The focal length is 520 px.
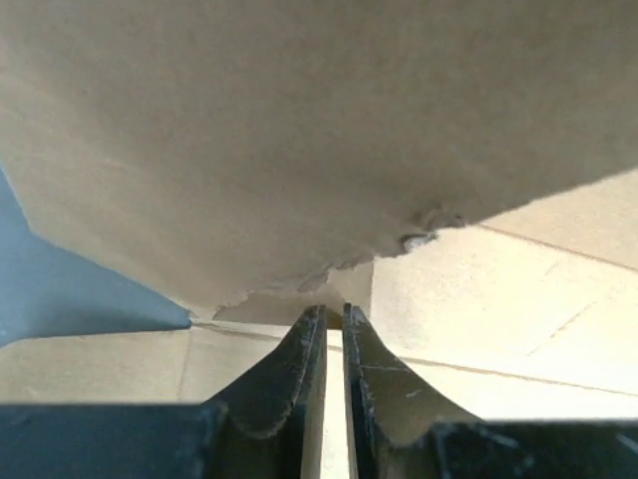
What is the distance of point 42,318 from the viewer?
0.154 meters

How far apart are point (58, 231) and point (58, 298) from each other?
2.2 cm

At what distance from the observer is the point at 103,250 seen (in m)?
0.151

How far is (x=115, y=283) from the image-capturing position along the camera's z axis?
16.2cm

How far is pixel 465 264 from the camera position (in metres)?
0.209

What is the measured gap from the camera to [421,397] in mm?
80

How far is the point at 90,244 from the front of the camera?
15.1cm

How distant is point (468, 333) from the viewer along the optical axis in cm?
20.6

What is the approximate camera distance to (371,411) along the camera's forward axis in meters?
0.075

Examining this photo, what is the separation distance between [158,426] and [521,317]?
0.209 metres

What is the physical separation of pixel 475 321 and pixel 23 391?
16.1 centimetres

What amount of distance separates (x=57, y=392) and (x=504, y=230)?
0.175 m

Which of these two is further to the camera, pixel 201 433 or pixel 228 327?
pixel 228 327

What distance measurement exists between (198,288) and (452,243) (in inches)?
4.13

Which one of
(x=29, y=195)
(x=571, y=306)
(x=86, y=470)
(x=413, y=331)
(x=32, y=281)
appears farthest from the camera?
(x=571, y=306)

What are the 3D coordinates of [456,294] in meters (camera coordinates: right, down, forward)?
(0.055, 0.022, 0.206)

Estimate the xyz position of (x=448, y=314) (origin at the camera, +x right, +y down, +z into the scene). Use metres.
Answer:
(0.052, 0.030, 0.203)

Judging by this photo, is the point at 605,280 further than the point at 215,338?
Yes

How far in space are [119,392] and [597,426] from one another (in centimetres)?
15.0

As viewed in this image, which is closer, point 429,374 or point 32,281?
point 32,281

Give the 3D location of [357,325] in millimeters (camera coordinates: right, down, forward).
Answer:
(9, 20, 123)

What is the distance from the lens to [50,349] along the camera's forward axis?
152 mm

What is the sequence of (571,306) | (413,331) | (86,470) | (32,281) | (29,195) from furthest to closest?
1. (571,306)
2. (413,331)
3. (32,281)
4. (29,195)
5. (86,470)
